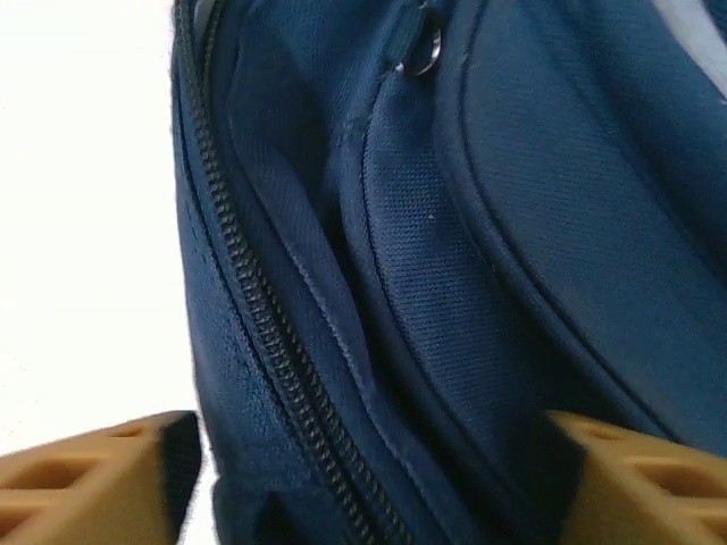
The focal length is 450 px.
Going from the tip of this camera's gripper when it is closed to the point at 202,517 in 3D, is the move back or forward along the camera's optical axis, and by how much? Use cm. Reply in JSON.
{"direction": "forward", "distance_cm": 3.7}

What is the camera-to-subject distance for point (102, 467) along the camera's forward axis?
0.07 meters

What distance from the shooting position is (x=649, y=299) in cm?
10.6

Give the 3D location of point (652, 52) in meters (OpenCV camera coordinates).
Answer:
(0.069, -0.052, 0.105)

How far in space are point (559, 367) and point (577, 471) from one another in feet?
0.10

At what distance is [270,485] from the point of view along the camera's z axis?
78 mm

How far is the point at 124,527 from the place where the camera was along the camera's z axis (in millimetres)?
65

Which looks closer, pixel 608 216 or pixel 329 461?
pixel 329 461

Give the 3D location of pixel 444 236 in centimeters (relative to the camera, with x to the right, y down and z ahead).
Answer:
(1.8, -0.8, 9.8)

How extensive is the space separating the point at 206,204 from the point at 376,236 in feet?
0.11

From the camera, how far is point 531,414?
0.10m

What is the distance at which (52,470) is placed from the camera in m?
0.07

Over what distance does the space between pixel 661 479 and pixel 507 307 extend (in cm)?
4.2

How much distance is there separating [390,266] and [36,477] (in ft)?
0.23

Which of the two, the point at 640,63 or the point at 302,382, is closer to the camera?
the point at 302,382

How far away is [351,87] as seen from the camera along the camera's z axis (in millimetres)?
109

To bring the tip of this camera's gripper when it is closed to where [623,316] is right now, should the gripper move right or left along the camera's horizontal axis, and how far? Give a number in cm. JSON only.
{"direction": "right", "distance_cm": 6.0}

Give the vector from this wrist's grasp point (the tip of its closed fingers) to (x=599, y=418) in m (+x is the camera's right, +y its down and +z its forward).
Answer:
(0.052, -0.002, 0.006)

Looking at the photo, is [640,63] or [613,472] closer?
[613,472]

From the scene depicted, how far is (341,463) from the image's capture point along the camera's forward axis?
7.2 centimetres

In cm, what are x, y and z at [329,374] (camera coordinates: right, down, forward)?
(-0.6, 1.8, 7.7)

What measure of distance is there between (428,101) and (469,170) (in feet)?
0.07

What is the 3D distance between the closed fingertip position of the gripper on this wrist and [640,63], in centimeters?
10.9

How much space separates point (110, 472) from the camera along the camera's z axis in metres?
0.07

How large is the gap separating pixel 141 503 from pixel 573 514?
0.07 m
